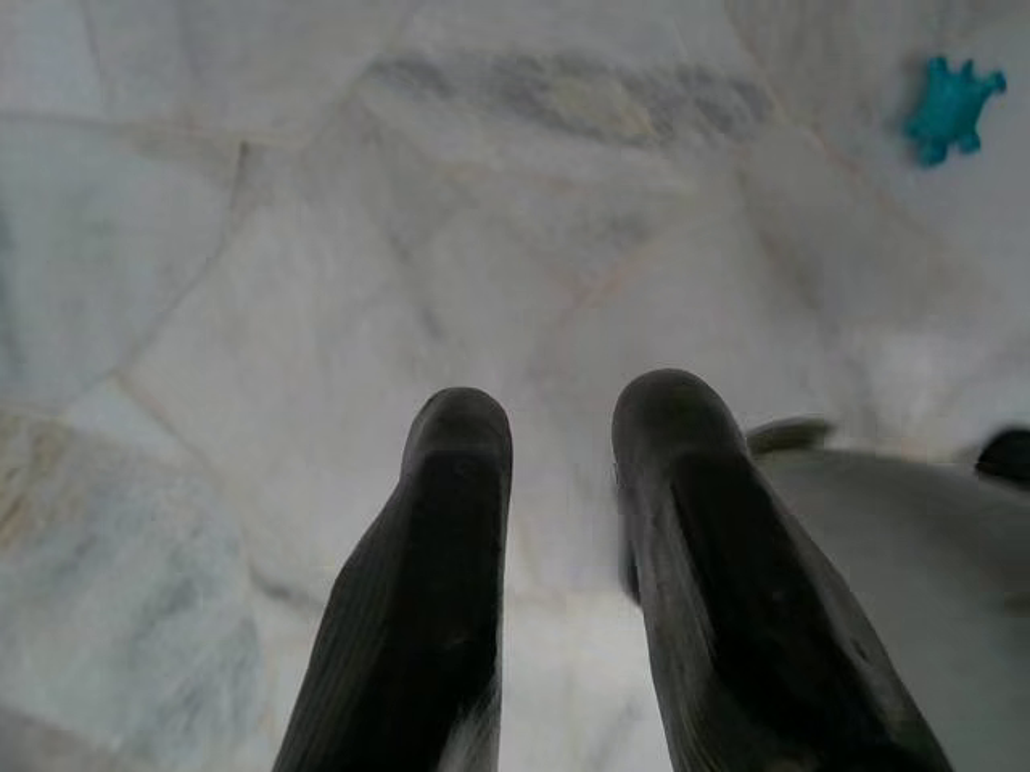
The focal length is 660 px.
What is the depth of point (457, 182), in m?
0.62
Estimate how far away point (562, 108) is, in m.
0.61
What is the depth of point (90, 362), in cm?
66.9
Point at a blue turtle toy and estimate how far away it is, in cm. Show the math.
Position in the image: (950, 111)
Endpoints: (935, 164), (971, 62)
Apparent size = √((971 − 935)² + (164 − 62)²) = 108 px
True size ≈ 8.7 cm
Depth = focal length × true size ÷ apparent size = 660 × 8.7 ÷ 108 = 53.2 cm
